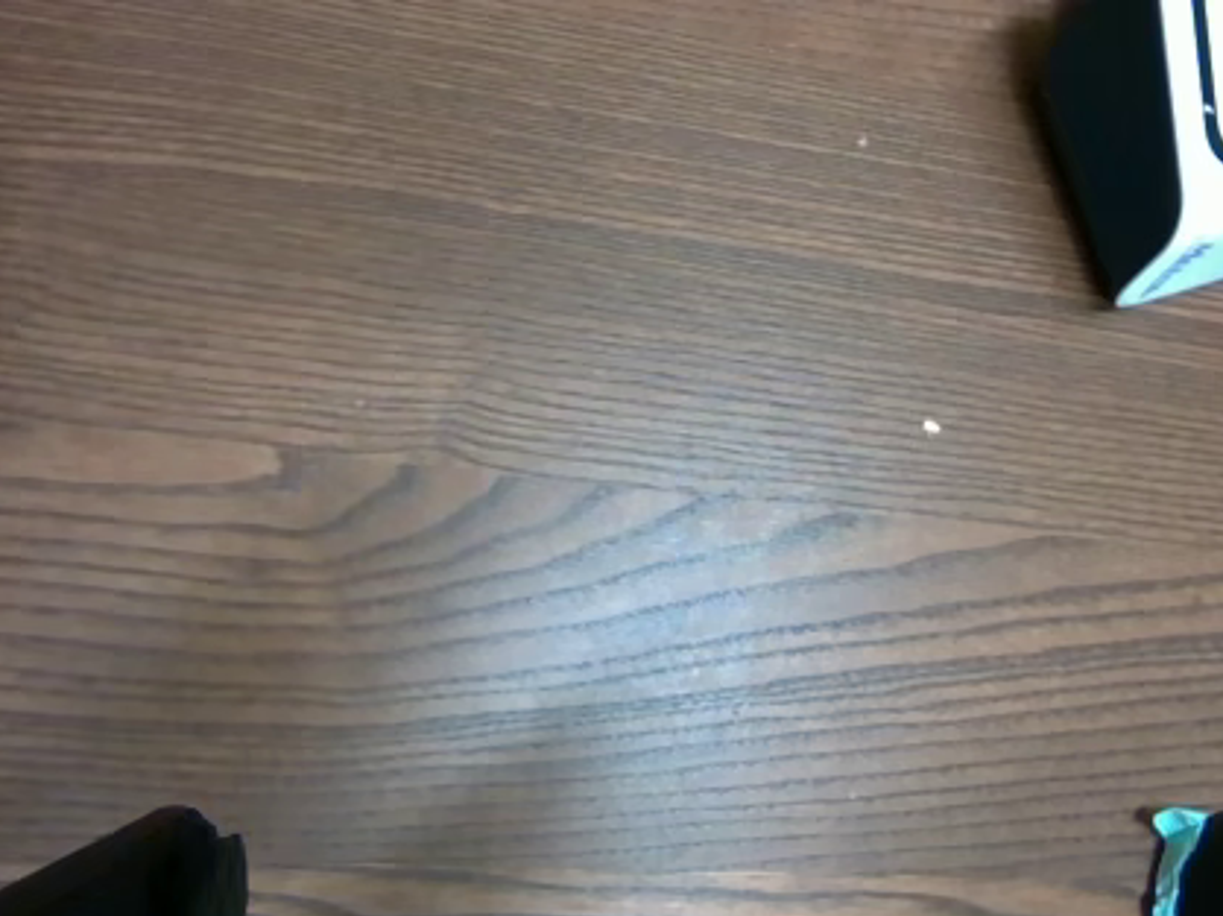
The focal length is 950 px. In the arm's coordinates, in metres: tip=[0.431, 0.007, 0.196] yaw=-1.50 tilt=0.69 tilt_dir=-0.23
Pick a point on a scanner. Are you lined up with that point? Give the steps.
Scanner: pixel (1209, 130)
Spot straight below the gripper: (520, 766)
Gap right in the image ≈ 0.208 m
Gap up in the image ≈ 0.203 m
Image right, in the arm's axes = (cos(yaw), sin(yaw)) = (cos(-1.50), sin(-1.50)) = (0.071, -0.997)
Image up, in the arm's axes = (-sin(yaw), cos(yaw)) = (0.997, 0.071)
Move = gap right · image right + gap up · image up = 0.208 · (0.071, -0.997) + 0.203 · (0.997, 0.071) = (0.217, -0.193) m
New position = tip + move = (0.431, 0.007) + (0.217, -0.193) = (0.648, -0.186) m
Distance to move = √(0.217² + (-0.193)²) = 0.290 m
Lined up (within 0.02 m)? 0.290 ≥ 0.02, so no
